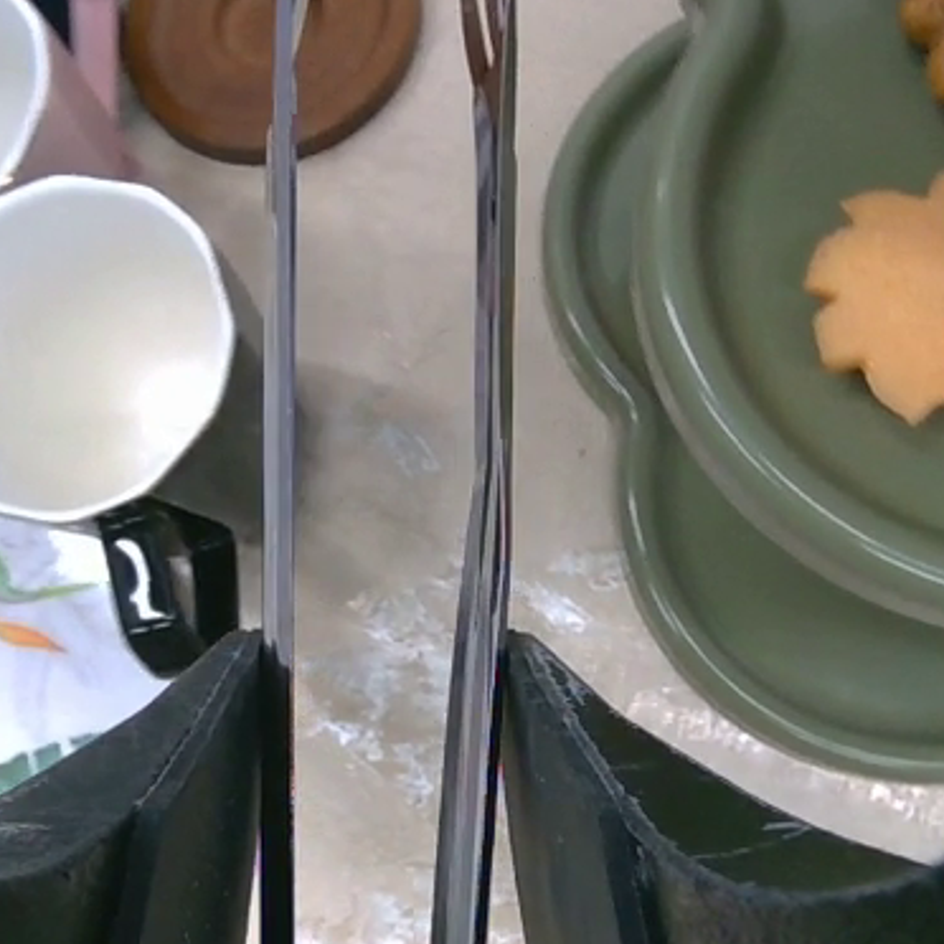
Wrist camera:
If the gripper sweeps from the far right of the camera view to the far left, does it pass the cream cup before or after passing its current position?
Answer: after
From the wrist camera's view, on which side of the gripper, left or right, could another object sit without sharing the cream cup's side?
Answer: right
